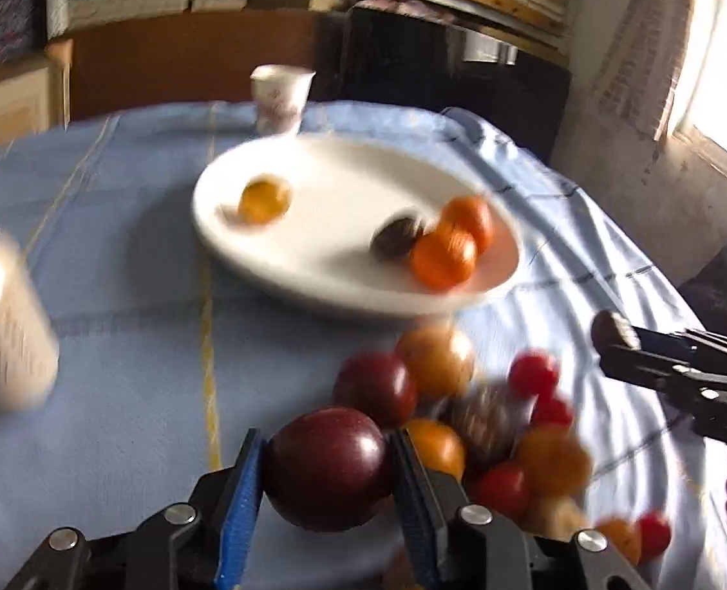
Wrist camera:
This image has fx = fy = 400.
distance the spot at pixel (362,377) and the spot at pixel (392,247)
Use mm. 120 mm
Give me the depth of the spot at pixel (362,377). Use mm. 172 mm
How far into the scene is the spot at pixel (534,434), counting from the camera (mm)? 170 mm
Is the spot at pixel (32,301) or the spot at pixel (392,247) the nearer one? The spot at pixel (32,301)
